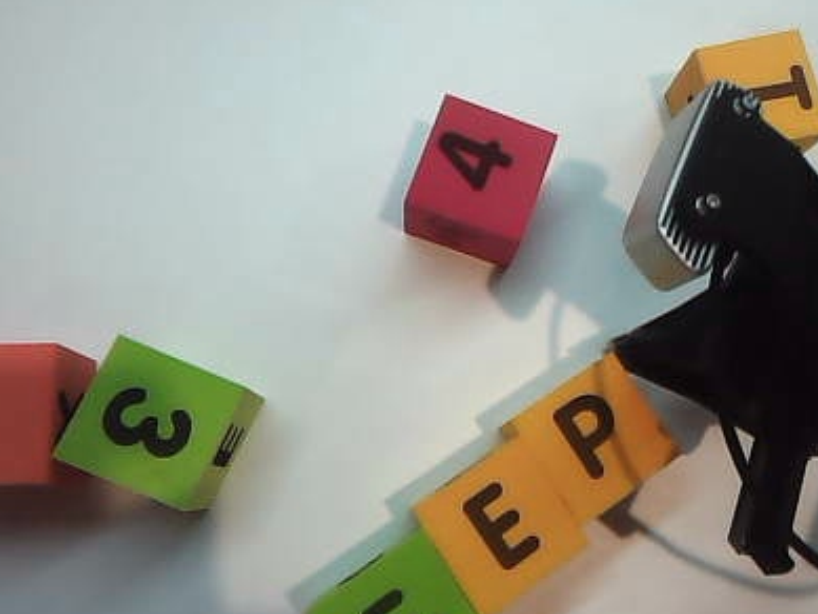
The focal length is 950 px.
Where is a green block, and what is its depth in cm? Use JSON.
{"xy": [160, 423], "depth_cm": 35.2}
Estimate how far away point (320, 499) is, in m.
0.404
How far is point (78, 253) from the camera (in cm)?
41.0
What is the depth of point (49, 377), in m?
0.349
